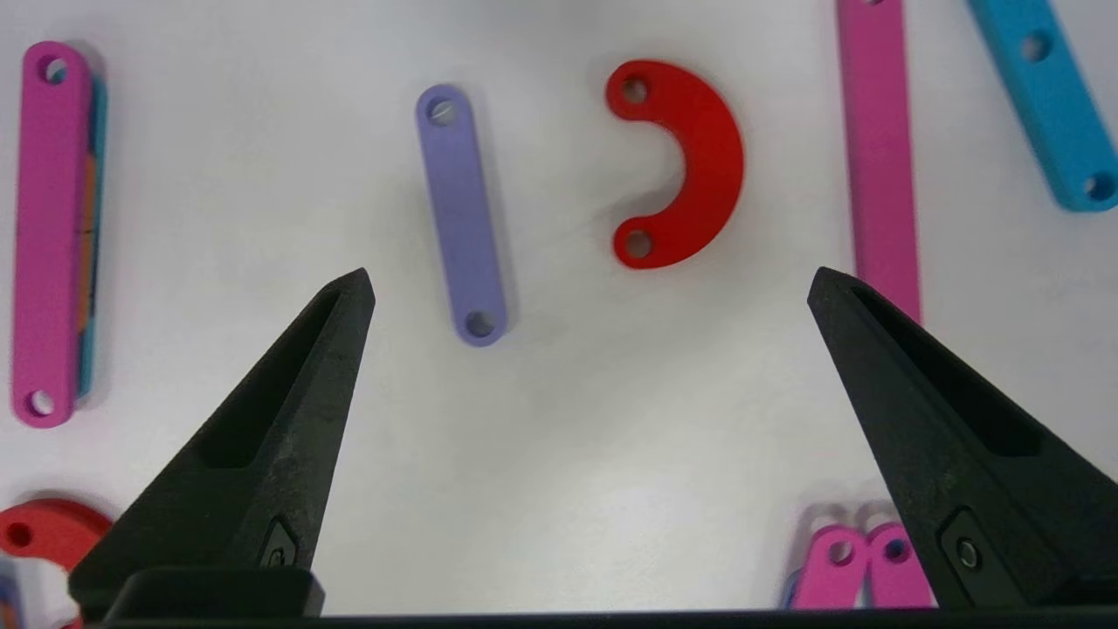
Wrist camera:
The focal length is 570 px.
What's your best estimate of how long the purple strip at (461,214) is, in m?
0.09
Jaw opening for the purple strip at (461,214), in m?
0.02
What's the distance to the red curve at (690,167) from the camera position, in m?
0.19
